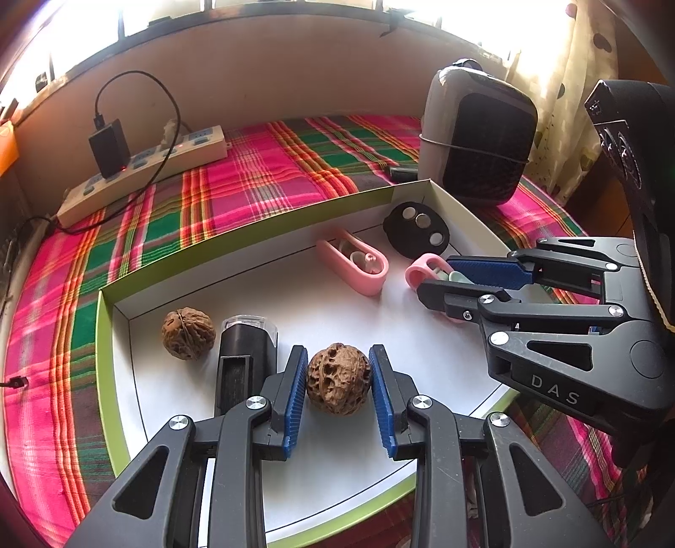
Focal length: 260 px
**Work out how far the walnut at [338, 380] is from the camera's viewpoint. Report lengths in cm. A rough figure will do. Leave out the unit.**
10

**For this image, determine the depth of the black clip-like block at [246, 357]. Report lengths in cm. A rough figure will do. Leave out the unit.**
10

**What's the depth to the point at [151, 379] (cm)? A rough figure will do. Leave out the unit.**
11

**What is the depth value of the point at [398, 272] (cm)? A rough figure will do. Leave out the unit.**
17

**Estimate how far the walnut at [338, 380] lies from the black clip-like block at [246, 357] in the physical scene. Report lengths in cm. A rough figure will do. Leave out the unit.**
4

